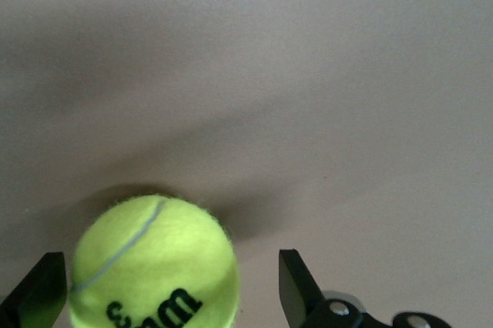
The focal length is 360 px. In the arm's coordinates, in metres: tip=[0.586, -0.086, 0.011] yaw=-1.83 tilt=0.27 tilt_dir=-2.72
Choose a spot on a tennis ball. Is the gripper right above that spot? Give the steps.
Tennis ball: at (155, 283)
Where the gripper would land: (170, 244)
Error right in the image ≈ -0.010 m
Error up in the image ≈ 0.023 m, ignoring height (the point only appears below the landing spot because of the viewpoint)
Image right, in the arm's axes = (cos(yaw), sin(yaw)) = (cos(-1.83), sin(-1.83)) = (-0.256, -0.967)
Image up, in the arm's axes = (-sin(yaw), cos(yaw)) = (0.967, -0.256)
Move = error right * image right + error up * image up = -0.010 * (-0.256, -0.967) + 0.023 * (0.967, -0.256) = (0.025, 0.004) m
Goal = tip + move = (0.586, -0.086) + (0.025, 0.004) = (0.611, -0.082) m
Distance to move = sqrt(0.025^2 + 0.004^2) = 0.025 m
Lined up (within 0.02 m)? 0.025 >= 0.02, so no
